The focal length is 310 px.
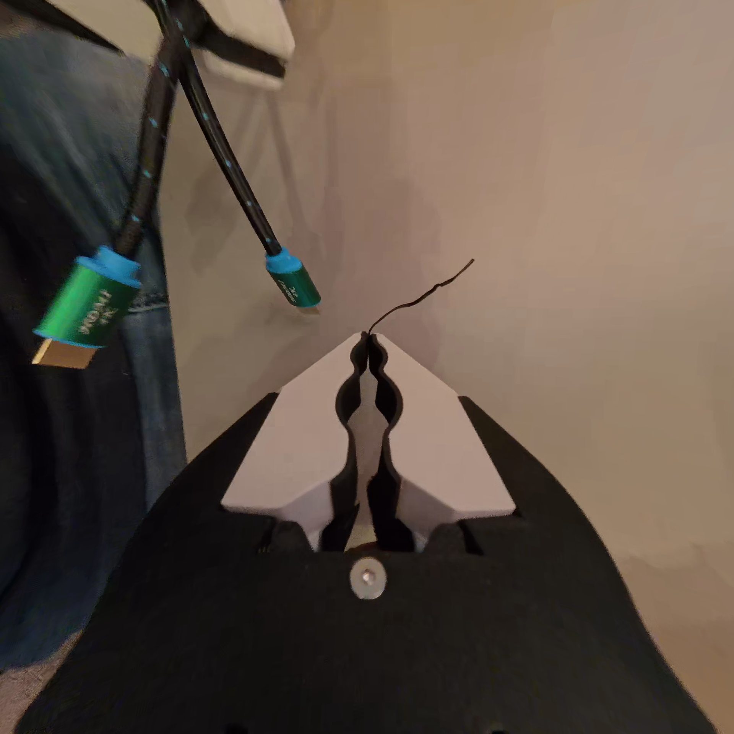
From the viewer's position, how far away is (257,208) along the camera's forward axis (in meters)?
0.124

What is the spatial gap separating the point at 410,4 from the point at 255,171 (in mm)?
143

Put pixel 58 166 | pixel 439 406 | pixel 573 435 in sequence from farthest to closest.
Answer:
pixel 58 166 → pixel 573 435 → pixel 439 406

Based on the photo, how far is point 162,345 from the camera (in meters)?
0.225

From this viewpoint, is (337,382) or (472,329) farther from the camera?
(472,329)

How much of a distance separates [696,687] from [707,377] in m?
0.156

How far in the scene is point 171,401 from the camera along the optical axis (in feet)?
0.726

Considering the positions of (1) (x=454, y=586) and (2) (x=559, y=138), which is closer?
(1) (x=454, y=586)

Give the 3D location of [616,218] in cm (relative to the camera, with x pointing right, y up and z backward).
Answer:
(14.2, 8.4, -17.6)

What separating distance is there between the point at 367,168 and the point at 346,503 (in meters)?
0.191

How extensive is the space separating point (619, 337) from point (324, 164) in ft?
0.655

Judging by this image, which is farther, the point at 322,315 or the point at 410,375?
the point at 322,315

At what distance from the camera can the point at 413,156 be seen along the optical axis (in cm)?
18.7

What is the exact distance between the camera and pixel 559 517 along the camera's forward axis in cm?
6.3

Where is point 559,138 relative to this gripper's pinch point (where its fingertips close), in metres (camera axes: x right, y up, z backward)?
(0.113, 0.119, -0.029)

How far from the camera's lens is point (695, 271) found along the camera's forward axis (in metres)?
0.170

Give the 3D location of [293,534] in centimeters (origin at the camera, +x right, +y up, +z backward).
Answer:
(-1.4, -3.2, -5.8)

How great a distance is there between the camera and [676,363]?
0.167 m

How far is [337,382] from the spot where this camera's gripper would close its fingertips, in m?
0.057

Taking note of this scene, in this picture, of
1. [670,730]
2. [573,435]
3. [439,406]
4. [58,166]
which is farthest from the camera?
[58,166]

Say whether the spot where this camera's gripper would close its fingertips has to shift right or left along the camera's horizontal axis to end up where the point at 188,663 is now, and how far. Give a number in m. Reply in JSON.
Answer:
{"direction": "left", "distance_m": 0.024}

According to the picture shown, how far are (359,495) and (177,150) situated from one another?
0.243 m

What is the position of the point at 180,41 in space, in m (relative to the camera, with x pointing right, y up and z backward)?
(-0.056, 0.097, -0.092)

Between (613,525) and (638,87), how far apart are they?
9.80 inches

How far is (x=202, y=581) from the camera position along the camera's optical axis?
0.161 ft

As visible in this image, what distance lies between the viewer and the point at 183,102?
20.0 centimetres

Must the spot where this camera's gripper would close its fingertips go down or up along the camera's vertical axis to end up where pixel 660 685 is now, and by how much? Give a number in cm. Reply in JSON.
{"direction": "down", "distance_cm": 5.9}
